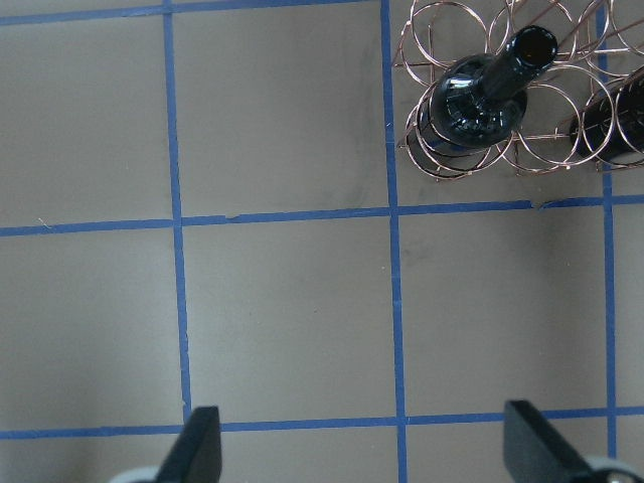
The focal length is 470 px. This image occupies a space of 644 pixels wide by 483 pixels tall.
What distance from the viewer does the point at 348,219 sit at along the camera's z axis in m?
0.52

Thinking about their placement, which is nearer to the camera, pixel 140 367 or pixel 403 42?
pixel 403 42

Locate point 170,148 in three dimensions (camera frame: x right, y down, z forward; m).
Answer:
(-0.178, -0.102, 0.525)

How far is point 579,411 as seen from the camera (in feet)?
1.73

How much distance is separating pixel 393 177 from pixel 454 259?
11.4cm

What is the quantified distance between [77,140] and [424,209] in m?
0.40

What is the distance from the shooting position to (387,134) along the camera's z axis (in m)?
0.52

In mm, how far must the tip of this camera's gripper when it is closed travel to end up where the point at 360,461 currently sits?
425

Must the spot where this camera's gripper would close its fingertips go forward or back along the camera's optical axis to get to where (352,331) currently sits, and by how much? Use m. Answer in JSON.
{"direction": "forward", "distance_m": 0.370}

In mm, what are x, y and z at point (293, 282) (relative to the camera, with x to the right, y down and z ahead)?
(-39, 50, 528)

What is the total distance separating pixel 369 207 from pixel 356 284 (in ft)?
0.29

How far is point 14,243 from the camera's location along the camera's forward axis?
0.53 m

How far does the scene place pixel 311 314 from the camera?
529 mm

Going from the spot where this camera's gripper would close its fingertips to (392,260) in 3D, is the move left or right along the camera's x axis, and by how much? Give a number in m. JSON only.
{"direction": "right", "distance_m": 0.063}

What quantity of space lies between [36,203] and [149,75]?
0.20 metres

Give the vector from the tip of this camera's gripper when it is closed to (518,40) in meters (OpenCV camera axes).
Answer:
(0.098, -0.173, 0.104)

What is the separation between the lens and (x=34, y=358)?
538mm

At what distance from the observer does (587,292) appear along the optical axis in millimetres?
521

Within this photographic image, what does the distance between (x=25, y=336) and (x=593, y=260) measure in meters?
0.65

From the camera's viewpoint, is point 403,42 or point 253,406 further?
point 253,406

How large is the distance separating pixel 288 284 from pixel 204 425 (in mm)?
399

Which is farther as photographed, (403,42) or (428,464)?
(428,464)

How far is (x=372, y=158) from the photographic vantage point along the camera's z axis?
52.1 cm

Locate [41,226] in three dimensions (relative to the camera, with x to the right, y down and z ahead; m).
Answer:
(-0.328, -0.013, 0.532)

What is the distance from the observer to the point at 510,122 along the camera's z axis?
0.35 m
